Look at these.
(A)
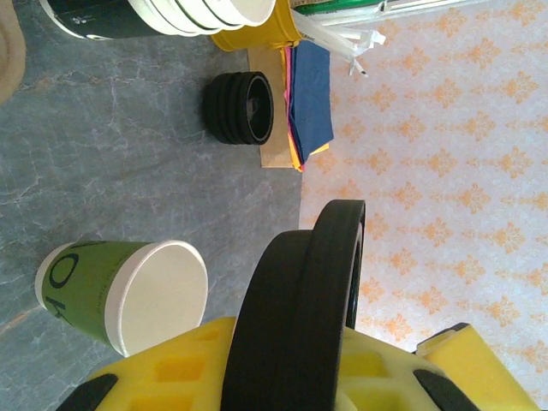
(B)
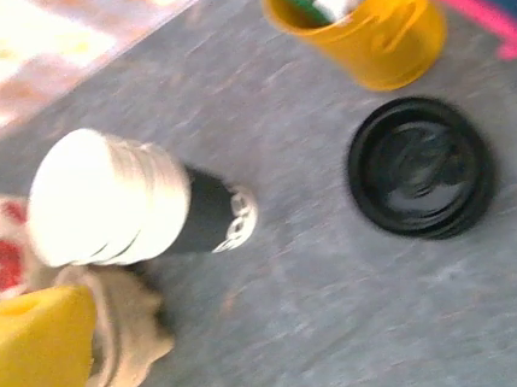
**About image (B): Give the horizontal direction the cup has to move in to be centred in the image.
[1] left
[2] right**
1

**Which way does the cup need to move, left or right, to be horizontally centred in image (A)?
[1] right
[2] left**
1

